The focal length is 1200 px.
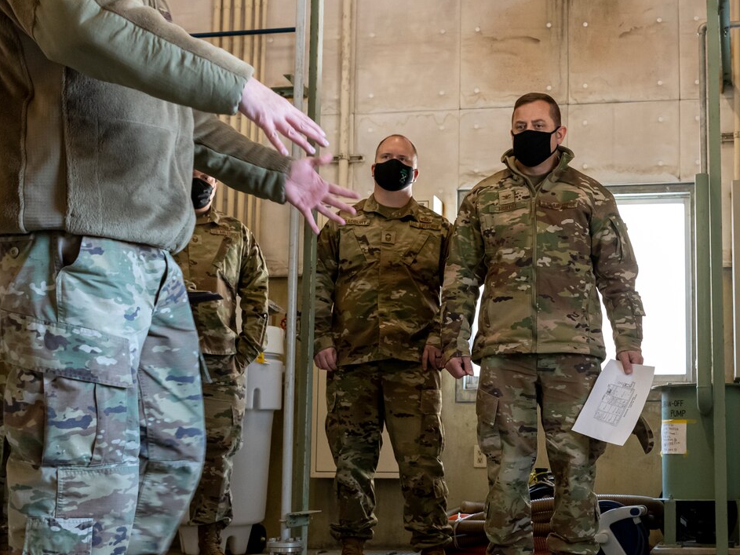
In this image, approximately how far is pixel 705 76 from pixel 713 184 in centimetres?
100

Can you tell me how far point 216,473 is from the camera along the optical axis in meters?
5.29

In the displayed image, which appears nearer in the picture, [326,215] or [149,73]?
[149,73]

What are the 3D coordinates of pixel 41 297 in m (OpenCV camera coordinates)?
(-0.59, 0.04, 2.27)

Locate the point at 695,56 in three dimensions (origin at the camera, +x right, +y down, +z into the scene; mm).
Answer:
(1796, -1228, 6477)

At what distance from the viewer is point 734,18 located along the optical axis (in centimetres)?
642

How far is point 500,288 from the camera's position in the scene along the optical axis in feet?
13.3

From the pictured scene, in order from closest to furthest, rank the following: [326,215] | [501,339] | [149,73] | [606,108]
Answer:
1. [149,73]
2. [326,215]
3. [501,339]
4. [606,108]

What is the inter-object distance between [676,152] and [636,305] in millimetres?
2583

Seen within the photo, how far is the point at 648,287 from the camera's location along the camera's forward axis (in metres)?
6.43

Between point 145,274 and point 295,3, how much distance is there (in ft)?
16.5

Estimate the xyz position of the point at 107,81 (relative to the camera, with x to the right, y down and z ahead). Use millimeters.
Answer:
(-450, -342, 2172)

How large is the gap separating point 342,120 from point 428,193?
0.68m

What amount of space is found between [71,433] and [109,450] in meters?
0.08

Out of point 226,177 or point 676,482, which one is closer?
point 226,177

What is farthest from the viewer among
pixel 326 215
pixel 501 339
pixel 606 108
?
pixel 606 108

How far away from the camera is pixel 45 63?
233cm

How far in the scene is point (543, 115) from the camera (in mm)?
4118

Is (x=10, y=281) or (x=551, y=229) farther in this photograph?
(x=551, y=229)

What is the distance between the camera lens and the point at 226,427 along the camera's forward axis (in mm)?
5155

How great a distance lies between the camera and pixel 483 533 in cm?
553

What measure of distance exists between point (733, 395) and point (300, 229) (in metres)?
2.29

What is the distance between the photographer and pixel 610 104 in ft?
21.5
